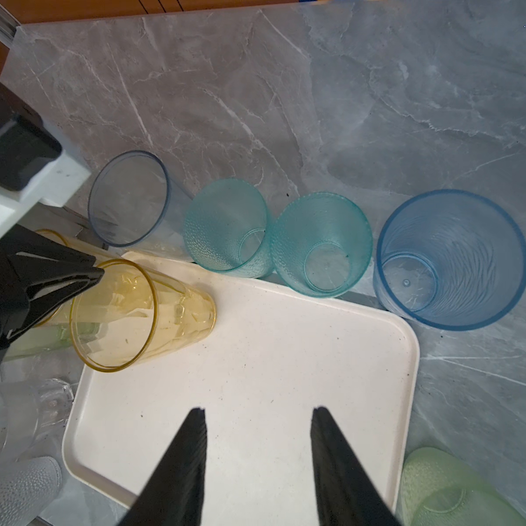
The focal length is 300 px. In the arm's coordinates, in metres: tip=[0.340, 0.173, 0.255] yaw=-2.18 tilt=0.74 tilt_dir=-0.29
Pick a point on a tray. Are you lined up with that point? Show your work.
Tray: pixel (292, 353)
Where the gripper would land, going straight down: (322, 354)
Offset right in the picture ≈ -0.033 m
Offset up in the picture ≈ 0.000 m
Picture right, in the arm's axes = (cos(yaw), sin(yaw)) = (cos(-2.18), sin(-2.18)) = (-0.572, -0.820)
Picture up, in the arm's axes = (-sin(yaw), cos(yaw)) = (0.820, -0.572)
Move = offset right · picture right + offset up · picture up = -0.033 · (-0.572, -0.820) + 0.000 · (0.820, -0.572) = (0.019, 0.027) m
Goal = tip + move = (0.340, 0.173) + (0.019, 0.027) = (0.359, 0.200) m
Length of the move = √(0.019² + 0.027²) = 0.033 m
Lined up (within 0.02 m)? 0.033 ≥ 0.02, so no
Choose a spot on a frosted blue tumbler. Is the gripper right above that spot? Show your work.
Frosted blue tumbler: pixel (482, 261)
Where the gripper would land, going straight down: (322, 354)
Offset right in the picture ≈ 0.127 m
Offset up in the picture ≈ 0.069 m
Picture right, in the arm's axes = (cos(yaw), sin(yaw)) = (cos(-2.18), sin(-2.18)) = (-0.572, -0.820)
Picture up, in the arm's axes = (-sin(yaw), cos(yaw)) = (0.820, -0.572)
Move = offset right · picture right + offset up · picture up = 0.127 · (-0.572, -0.820) + 0.069 · (0.820, -0.572) = (-0.016, -0.144) m
Goal = tip + move = (0.340, 0.173) + (-0.016, -0.144) = (0.324, 0.029) m
Length of the move = √((-0.016)² + (-0.144)²) = 0.145 m
Lined up (within 0.02 m)? 0.145 ≥ 0.02, so no
